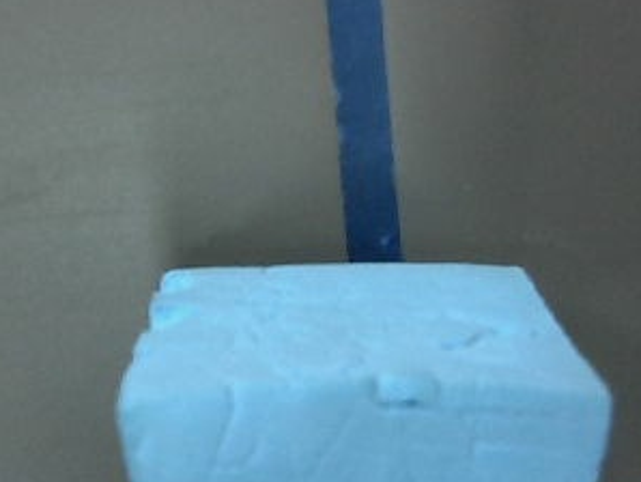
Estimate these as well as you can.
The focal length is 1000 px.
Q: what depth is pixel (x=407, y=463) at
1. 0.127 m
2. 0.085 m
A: 1
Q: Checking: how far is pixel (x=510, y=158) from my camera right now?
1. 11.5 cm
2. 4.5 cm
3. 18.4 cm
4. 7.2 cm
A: 3
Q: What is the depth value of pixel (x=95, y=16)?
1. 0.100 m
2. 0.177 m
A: 2
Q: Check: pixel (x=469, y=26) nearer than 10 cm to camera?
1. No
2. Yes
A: 1
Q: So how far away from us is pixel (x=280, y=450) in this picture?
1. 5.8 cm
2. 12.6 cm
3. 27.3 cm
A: 2
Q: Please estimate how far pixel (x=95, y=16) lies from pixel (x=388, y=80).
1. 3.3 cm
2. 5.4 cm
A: 2
